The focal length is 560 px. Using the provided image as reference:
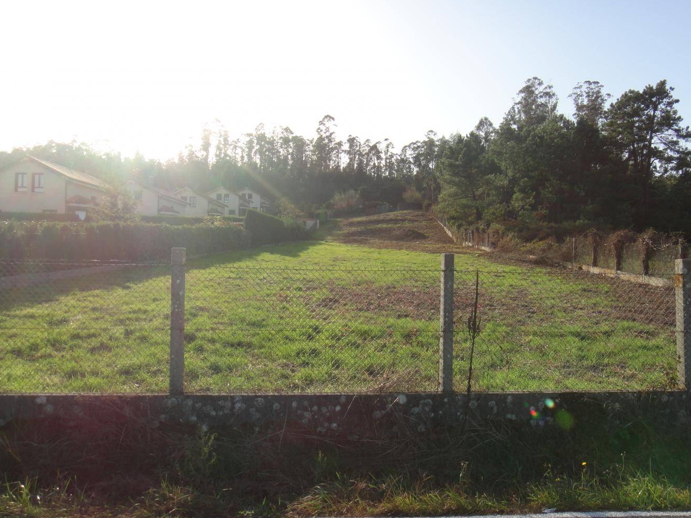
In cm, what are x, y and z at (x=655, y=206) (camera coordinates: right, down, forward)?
(2065, -349, 3673)

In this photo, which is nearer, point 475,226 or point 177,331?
point 177,331

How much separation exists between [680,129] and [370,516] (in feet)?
141

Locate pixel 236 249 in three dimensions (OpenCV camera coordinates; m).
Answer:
(-5.81, -0.48, 30.02)

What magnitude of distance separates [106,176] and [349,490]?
6357 cm

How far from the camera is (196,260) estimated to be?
73.1 feet

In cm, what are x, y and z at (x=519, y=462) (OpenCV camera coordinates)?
(132, 155, 420)

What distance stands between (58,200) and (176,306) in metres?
41.9

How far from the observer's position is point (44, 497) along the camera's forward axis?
3651 mm

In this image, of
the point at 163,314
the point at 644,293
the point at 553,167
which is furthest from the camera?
the point at 553,167

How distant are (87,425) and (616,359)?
6063mm

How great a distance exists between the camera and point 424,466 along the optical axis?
4.15 metres

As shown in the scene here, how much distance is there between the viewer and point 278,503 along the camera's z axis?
145 inches

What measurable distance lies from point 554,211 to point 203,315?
30.6 m

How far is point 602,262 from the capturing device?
1977 cm

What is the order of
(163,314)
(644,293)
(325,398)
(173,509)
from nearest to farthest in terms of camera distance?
(173,509), (325,398), (163,314), (644,293)

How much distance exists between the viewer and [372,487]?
3864mm

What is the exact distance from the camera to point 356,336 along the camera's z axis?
25.9ft

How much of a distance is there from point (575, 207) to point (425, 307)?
26.8 m

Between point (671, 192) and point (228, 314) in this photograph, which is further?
point (671, 192)

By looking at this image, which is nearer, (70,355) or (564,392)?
(564,392)

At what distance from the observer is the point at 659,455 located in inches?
170

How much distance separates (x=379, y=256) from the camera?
28.9m
